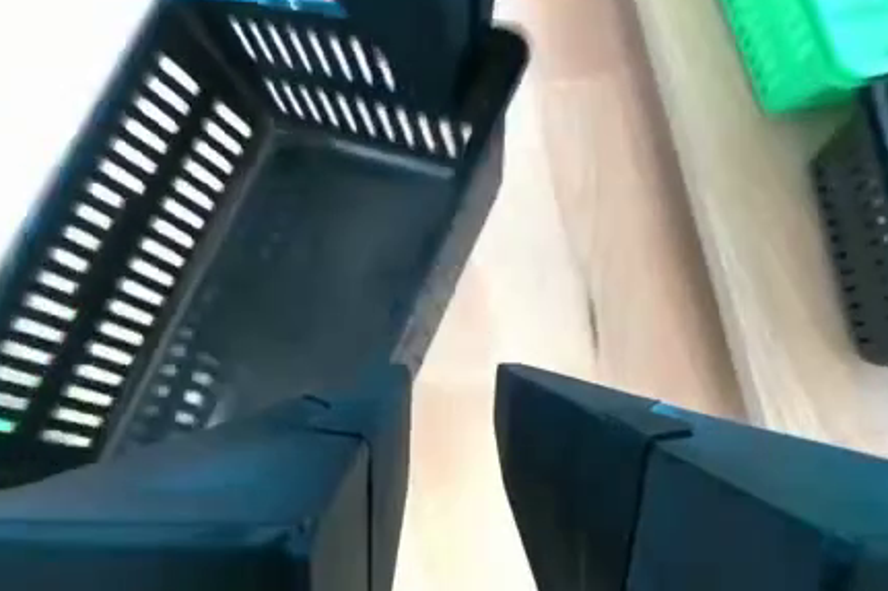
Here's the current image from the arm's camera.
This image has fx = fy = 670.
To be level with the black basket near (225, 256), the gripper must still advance 11.8 centimetres.
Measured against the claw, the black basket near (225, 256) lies left.
